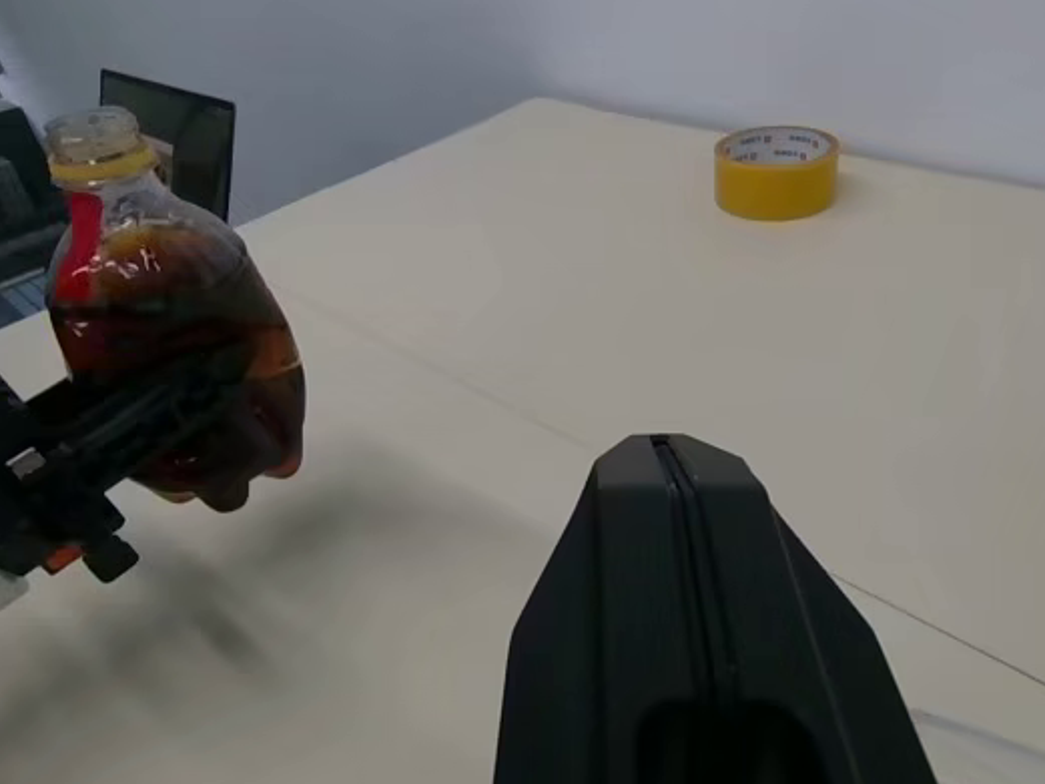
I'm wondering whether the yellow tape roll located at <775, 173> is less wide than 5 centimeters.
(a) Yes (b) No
b
